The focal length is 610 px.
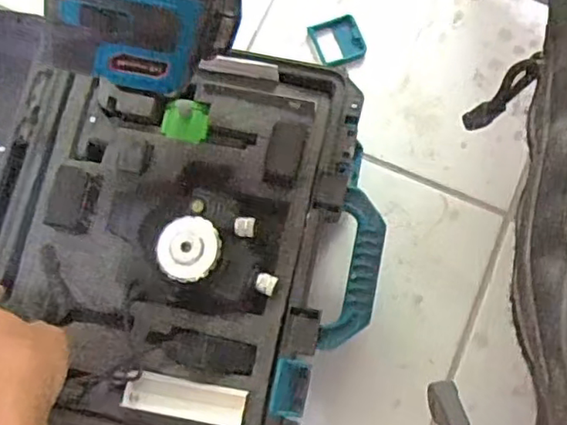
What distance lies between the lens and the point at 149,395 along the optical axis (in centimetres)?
45.1

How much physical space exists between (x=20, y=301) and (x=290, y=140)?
0.26 m

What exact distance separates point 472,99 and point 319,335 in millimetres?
289

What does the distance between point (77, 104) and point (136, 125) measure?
53mm

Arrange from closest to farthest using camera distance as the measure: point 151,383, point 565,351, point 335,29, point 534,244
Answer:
point 565,351
point 534,244
point 151,383
point 335,29

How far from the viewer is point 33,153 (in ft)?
1.71

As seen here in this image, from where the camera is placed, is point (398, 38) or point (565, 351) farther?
point (398, 38)

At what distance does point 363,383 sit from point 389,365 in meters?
0.03

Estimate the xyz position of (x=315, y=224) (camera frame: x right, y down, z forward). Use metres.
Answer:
(0.026, 0.010, 0.500)

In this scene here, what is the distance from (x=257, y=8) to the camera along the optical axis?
0.65 m

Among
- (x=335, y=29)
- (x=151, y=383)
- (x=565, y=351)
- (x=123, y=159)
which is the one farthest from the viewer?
(x=335, y=29)

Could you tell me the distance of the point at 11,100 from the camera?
0.57 meters

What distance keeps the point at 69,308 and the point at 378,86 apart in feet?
1.17

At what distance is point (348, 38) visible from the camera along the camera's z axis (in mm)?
617

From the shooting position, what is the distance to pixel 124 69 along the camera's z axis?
0.42 meters

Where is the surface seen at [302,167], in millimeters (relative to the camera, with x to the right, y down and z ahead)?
(16, -38, 510)

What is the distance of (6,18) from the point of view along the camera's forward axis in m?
0.55

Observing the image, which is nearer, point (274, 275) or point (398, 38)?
point (274, 275)

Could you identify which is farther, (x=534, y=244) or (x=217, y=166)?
(x=217, y=166)

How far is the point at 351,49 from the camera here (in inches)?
24.32

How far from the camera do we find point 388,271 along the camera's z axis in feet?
1.86

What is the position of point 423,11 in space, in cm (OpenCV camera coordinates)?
(14.7, -21.0, 63.3)

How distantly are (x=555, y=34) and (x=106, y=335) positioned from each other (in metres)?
0.39
